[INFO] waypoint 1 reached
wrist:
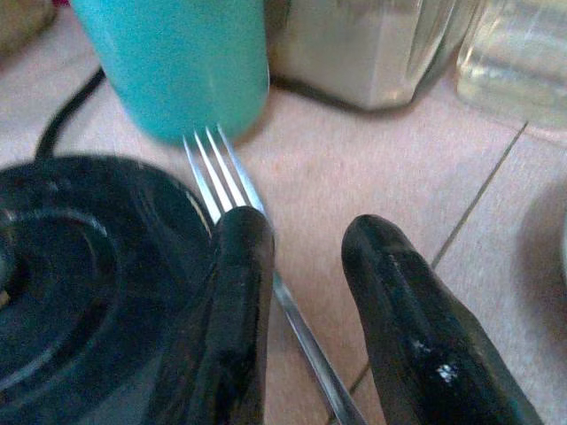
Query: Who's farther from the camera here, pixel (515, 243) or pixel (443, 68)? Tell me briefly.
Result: pixel (443, 68)
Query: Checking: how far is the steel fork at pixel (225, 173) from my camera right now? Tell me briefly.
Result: 176 mm or so.
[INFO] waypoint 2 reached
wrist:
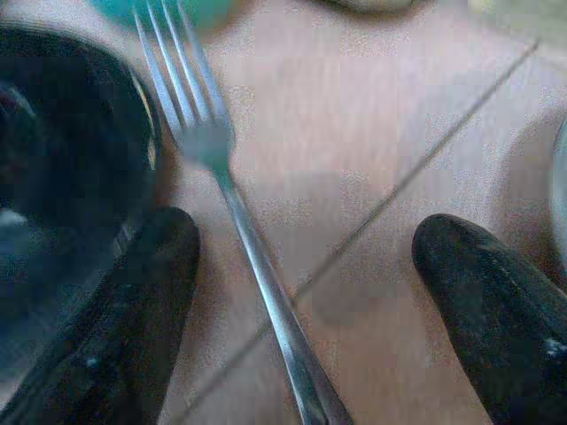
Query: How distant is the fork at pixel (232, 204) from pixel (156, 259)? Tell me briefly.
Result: Approximately 52 mm.
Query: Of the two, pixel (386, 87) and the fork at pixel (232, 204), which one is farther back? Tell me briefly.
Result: I'd go with pixel (386, 87).
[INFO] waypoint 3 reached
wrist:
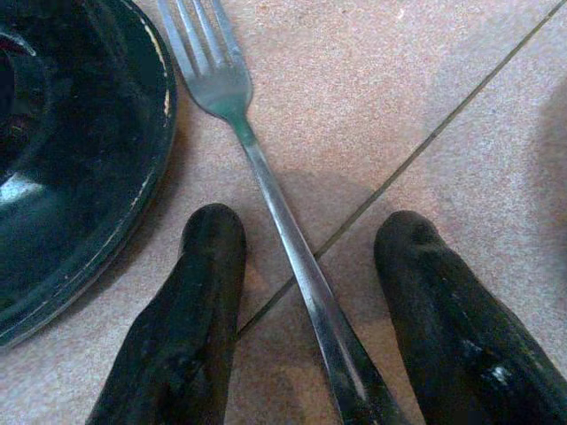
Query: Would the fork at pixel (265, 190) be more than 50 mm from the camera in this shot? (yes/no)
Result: yes
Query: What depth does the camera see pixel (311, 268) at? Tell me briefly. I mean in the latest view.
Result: Around 99 mm.
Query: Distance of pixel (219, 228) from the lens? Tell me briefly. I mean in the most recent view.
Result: About 98 mm from the camera.
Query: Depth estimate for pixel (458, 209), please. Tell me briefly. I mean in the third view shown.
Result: Maybe 111 mm.
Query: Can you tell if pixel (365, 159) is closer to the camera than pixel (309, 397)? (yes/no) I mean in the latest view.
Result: no
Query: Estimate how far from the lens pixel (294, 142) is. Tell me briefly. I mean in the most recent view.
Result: 122 mm, roughly.
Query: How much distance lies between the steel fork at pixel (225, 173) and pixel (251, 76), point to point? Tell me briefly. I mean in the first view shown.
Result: Best guess: 47 mm.
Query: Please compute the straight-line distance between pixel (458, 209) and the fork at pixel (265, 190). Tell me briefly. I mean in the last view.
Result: It comes to 61 mm.
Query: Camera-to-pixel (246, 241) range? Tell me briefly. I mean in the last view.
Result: 105 mm.
